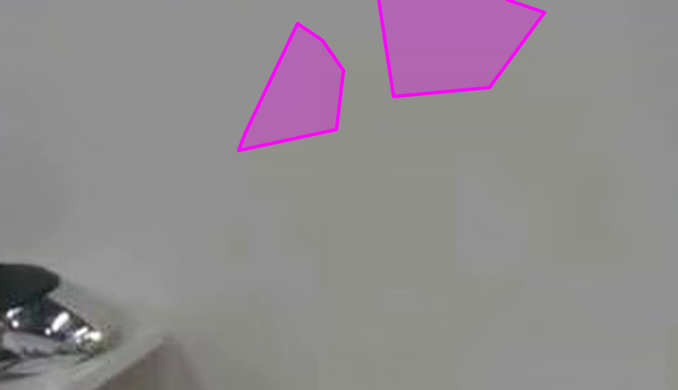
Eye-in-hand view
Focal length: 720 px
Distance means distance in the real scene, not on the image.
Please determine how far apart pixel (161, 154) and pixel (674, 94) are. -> As the crow flies, pixel (161, 154) to pixel (674, 94) is 19.2 inches.
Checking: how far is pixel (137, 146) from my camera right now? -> Relative to the camera, pixel (137, 146) sits at a depth of 29.0 inches.
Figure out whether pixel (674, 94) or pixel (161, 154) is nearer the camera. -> Pixel (161, 154) and pixel (674, 94) differ in depth, and the closer of them is pixel (674, 94).
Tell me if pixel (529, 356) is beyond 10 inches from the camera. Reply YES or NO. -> YES
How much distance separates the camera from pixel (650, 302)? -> As far as I can tell, pixel (650, 302) is 25.3 inches from the camera.
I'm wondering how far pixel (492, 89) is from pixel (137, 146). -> A straight line from pixel (137, 146) to pixel (492, 89) would be 13.9 inches long.
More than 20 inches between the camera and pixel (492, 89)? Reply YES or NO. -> YES
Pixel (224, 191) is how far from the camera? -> Seen from the camera, pixel (224, 191) lies at a depth of 28.4 inches.
